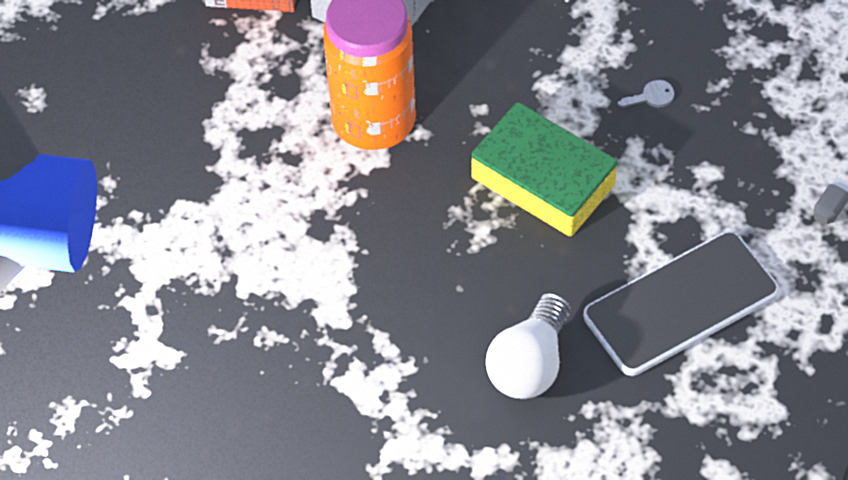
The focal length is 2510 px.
true distance the sponge at 544,168 to the jar at 370,71 ... 0.16 meters.
depth reading for point 391,77 ... 1.98 meters.
line length the phone at 680,302 to the key at 652,95 ... 0.20 meters.
measured depth of the phone at 680,302 ... 1.97 meters.
the jar at 370,71 distance to camera ... 1.96 meters.
